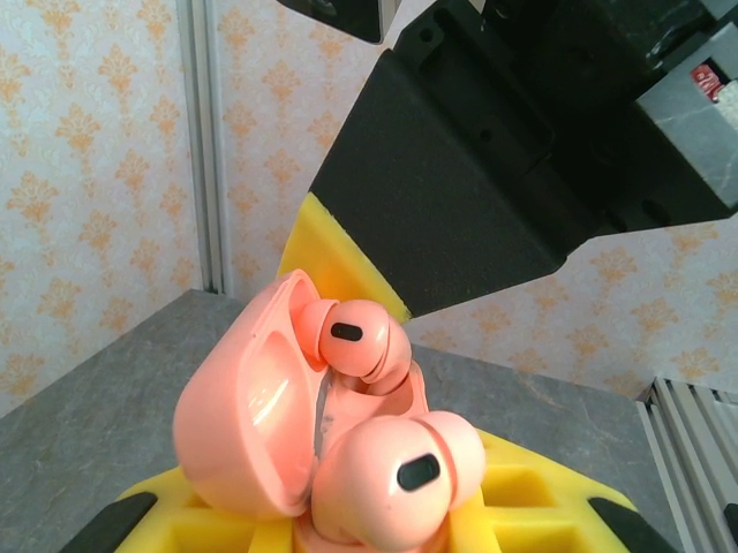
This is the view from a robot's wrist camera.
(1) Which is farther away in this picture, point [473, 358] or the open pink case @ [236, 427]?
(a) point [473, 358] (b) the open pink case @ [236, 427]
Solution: a
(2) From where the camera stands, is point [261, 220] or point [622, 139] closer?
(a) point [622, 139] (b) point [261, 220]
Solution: a
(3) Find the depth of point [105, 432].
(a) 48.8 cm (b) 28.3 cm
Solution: a
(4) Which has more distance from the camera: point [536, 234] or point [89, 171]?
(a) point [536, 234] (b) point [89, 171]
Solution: b
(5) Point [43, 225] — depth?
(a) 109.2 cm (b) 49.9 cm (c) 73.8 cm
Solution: b
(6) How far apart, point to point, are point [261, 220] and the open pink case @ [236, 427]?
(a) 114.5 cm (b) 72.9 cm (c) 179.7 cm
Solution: b
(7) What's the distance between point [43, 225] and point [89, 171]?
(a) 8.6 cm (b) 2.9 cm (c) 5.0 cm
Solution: a
